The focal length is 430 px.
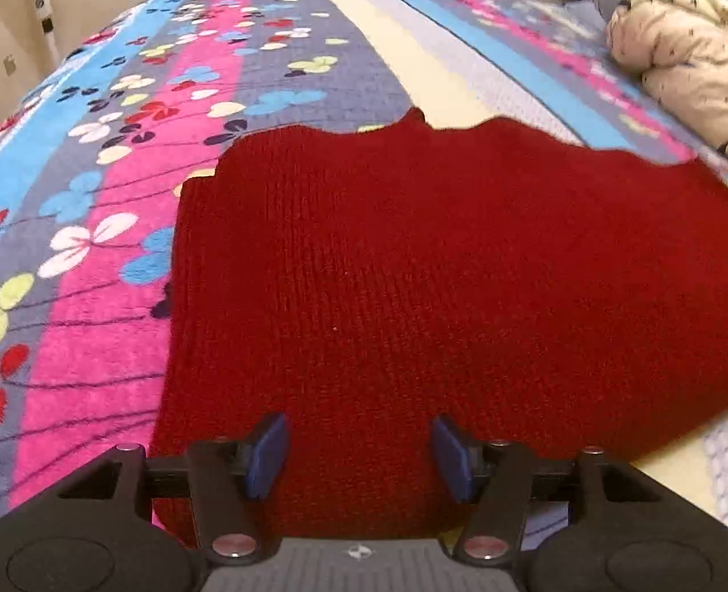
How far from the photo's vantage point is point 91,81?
1.685 ft

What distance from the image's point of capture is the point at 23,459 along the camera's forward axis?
0.536 feet

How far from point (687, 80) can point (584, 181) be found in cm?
65.3

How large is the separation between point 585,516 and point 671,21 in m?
0.99

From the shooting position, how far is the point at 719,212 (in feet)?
0.95

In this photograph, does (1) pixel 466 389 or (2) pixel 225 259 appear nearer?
(1) pixel 466 389

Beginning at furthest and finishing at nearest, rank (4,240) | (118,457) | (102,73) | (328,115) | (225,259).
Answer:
(102,73), (328,115), (4,240), (225,259), (118,457)

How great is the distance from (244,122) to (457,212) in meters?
0.27

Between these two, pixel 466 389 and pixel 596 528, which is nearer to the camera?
pixel 596 528

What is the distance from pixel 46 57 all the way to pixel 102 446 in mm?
2089

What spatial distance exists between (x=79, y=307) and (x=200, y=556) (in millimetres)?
243

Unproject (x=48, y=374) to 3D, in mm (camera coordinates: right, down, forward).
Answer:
(-188, 44, 200)

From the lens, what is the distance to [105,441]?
18.1cm

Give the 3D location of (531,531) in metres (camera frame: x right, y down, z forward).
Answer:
(0.079, 0.108, 0.165)

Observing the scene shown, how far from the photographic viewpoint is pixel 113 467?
0.258 feet

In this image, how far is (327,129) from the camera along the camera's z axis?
40.2 cm

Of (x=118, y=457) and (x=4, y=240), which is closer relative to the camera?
(x=118, y=457)

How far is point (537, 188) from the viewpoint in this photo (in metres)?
0.28

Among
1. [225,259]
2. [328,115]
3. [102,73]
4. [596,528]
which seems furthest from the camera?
[102,73]

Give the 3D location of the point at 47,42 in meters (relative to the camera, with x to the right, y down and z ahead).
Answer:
(-1.377, -1.142, 1.225)

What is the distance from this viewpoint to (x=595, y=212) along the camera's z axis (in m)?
0.27

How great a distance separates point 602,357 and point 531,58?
2.485 feet

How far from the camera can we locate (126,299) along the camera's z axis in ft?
0.79
